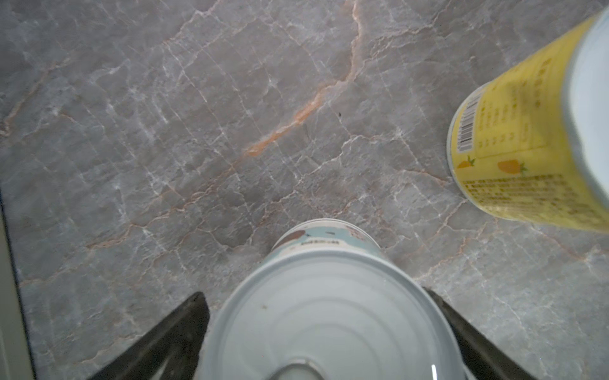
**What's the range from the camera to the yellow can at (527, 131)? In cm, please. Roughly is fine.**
Estimated at 8 cm.

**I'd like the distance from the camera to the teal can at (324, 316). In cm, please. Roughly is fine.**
Somewhere near 6 cm.

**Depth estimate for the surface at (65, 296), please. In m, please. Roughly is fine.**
0.13 m or so.

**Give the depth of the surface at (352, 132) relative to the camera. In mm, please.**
Close to 125 mm.

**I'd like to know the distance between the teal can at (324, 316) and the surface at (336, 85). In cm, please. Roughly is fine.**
11 cm or so.

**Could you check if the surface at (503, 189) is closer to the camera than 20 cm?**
Yes.

